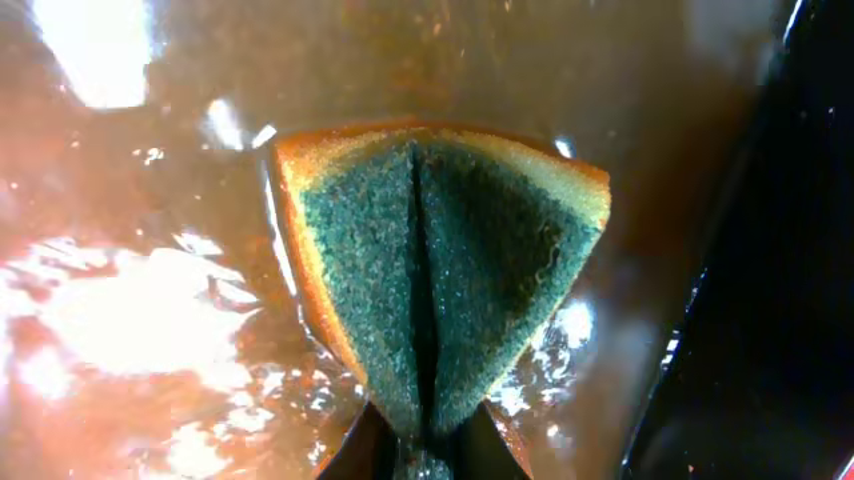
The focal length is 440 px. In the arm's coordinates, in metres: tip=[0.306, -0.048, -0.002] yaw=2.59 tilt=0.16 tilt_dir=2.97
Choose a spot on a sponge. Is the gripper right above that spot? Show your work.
Sponge: at (441, 279)
Going straight down, the gripper lands at: (420, 369)
Error right in the image ~ 0.001 m
Error up in the image ~ 0.035 m
Image right, in the arm's axes = (cos(yaw), sin(yaw)) = (cos(2.59), sin(2.59)) = (-0.852, 0.524)
Image up, in the arm's axes = (-sin(yaw), cos(yaw)) = (-0.524, -0.852)
Move = error right * image right + error up * image up = 0.001 * (-0.852, 0.524) + 0.035 * (-0.524, -0.852) = (-0.019, -0.029) m
Goal = tip + move = (0.306, -0.048) + (-0.019, -0.029) = (0.287, -0.077) m
Length of the move = sqrt((-0.019)**2 + (-0.029)**2) = 0.035 m
Lined up (within 0.02 m)? 0.035 >= 0.02, so no
